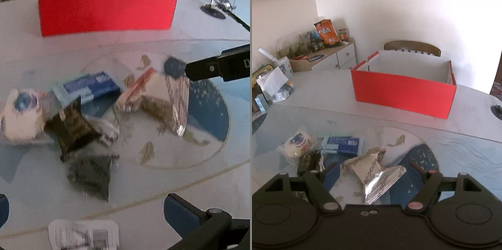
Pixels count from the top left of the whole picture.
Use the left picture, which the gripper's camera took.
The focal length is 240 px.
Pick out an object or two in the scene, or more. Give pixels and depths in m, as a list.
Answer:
- dark packet (73,127): 0.266 m
- silver foil packet (173,104): 0.318 m
- white printed sachet (84,241): 0.212 m
- blue logo (25,101): 0.265 m
- blue pack (89,86): 0.338 m
- open red box (105,7): 0.424 m

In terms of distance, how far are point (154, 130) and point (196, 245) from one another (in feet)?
0.84

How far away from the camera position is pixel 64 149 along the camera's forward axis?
26.1cm

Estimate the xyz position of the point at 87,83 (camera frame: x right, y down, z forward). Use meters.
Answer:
(-0.053, -0.061, 0.342)

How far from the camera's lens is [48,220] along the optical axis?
0.23 m

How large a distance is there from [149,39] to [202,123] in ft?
0.73

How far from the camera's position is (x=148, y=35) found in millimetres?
486

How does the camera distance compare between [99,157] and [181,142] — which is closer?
[99,157]

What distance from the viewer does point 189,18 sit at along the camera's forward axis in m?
0.58

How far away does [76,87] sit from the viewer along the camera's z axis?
1.090 feet

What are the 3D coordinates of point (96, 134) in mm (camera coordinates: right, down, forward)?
(-30, 10, 263)

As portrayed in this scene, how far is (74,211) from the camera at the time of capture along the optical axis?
23.7 cm

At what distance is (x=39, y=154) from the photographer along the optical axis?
0.27 metres

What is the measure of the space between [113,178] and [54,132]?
0.09 m

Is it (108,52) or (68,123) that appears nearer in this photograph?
(68,123)

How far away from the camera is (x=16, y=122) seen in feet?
0.81

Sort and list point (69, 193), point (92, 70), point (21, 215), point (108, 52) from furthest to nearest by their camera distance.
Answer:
point (108, 52)
point (92, 70)
point (69, 193)
point (21, 215)

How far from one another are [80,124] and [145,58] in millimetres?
220
